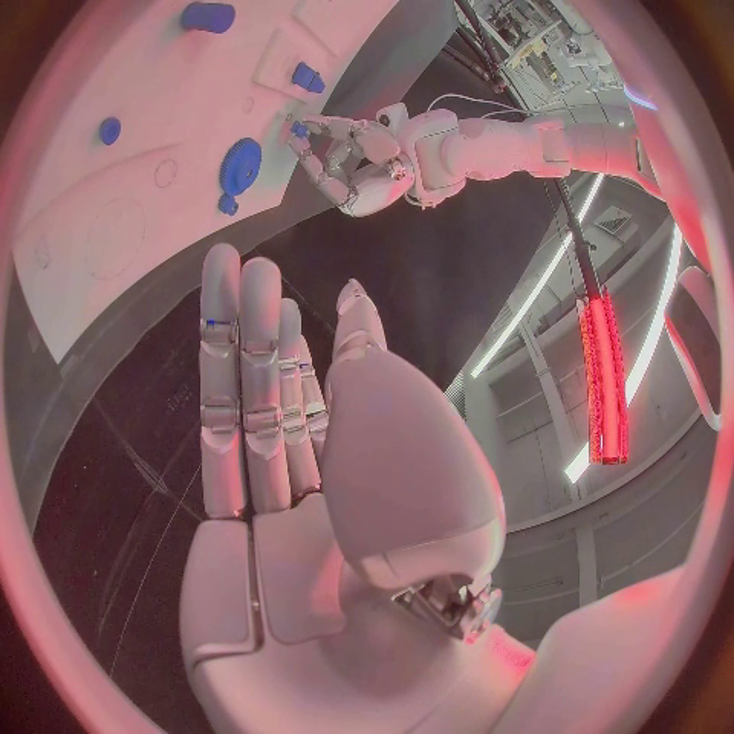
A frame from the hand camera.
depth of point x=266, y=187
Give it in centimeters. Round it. Close to 27 cm.
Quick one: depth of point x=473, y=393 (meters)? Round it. That's 2.04 m.
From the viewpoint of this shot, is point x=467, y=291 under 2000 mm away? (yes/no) Yes
